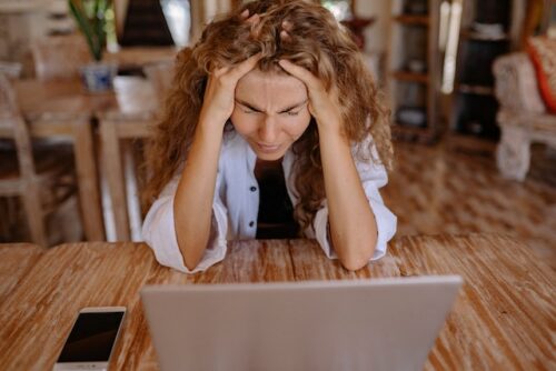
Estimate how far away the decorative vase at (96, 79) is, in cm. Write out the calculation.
Opposite edges: (80, 71), (116, 71)
Physical size ≈ 18.2 cm
Size in the image = 116 - 80 = 36 px
Focal length ≈ 530 px
Depth = focal length · physical size / size in the image = 530 · 18.2 / 36 = 267.9 cm
